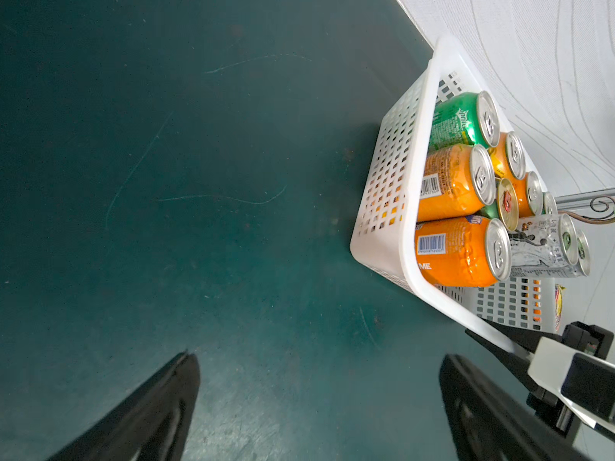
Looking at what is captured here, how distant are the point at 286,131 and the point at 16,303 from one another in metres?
0.218

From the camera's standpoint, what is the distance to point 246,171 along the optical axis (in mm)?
229

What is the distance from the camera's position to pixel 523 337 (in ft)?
0.826

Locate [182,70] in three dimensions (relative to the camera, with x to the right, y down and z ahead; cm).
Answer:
(-9.9, -12.0, 20.7)

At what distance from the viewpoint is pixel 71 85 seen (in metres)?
0.169

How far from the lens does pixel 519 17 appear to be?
380 millimetres

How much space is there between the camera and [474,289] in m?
0.410

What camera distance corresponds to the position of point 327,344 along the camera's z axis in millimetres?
258

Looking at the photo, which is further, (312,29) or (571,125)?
(571,125)

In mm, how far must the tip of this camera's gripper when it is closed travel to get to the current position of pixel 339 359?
186

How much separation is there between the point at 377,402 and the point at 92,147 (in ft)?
1.104

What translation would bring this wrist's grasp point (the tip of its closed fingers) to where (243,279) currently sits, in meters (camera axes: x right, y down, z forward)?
(-0.057, -0.011, 0.122)

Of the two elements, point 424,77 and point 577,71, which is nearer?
point 424,77

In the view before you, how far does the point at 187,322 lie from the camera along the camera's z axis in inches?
7.59

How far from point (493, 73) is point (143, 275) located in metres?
0.627

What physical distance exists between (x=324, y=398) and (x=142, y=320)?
172 mm

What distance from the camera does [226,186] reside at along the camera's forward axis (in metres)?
0.218

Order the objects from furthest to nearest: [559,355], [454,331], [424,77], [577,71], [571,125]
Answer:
1. [571,125]
2. [577,71]
3. [454,331]
4. [424,77]
5. [559,355]

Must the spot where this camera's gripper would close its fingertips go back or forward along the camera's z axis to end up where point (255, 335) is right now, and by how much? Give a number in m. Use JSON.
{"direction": "forward", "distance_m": 0.123}

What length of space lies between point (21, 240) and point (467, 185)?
1.005 ft

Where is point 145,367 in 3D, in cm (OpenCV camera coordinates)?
(-10.6, 8.4, 17.7)

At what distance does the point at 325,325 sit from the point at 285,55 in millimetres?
261

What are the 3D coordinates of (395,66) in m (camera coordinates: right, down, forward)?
(0.131, -0.229, 0.373)

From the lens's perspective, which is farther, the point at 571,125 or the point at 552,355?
the point at 571,125

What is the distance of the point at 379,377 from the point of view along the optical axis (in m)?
0.294

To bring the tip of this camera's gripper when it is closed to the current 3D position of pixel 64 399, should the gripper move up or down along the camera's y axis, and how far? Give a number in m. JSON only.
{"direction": "down", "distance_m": 0.041}

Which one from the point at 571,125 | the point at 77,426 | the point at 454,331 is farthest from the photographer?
the point at 571,125
